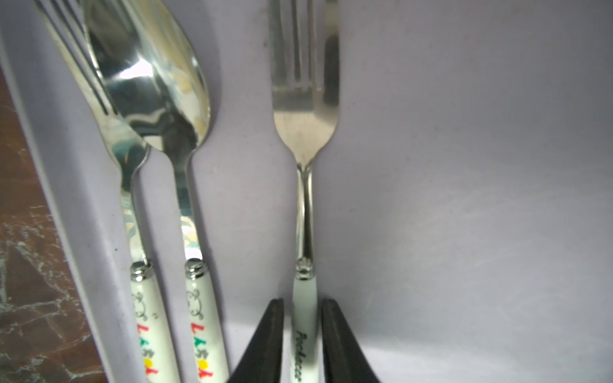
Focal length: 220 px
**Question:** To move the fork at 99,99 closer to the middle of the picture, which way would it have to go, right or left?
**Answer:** right

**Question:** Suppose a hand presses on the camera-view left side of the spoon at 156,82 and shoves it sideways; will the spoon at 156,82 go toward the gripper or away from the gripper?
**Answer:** toward the gripper

